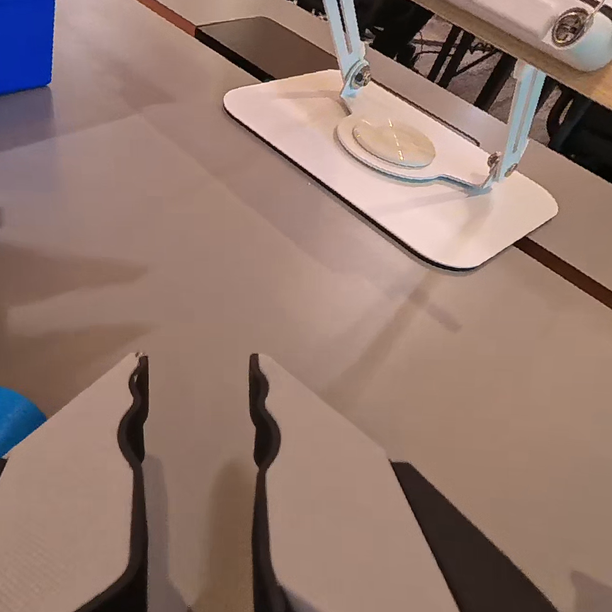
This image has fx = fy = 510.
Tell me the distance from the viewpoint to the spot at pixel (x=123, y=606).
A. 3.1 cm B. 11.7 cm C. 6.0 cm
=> C.
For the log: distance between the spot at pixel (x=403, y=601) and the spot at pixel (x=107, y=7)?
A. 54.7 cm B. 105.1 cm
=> A.
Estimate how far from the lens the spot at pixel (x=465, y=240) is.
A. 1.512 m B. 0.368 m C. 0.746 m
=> B.
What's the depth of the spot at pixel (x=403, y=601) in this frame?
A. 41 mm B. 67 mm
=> B.
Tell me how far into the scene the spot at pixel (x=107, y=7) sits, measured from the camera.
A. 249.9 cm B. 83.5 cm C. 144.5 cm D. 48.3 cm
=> D.
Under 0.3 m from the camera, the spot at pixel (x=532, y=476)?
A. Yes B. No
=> A.
